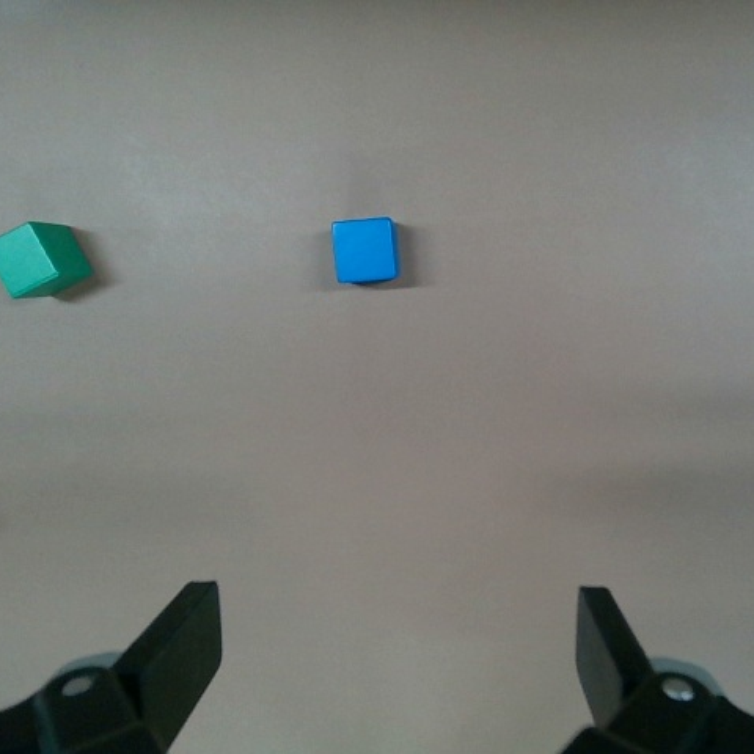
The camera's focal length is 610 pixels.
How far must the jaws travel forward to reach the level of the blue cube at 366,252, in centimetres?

Close to 34.4 centimetres.

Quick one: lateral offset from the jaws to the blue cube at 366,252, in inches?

About 2.0 inches to the left.

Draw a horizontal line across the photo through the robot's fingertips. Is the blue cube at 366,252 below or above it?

In the photo, the blue cube at 366,252 is above the robot's fingertips.

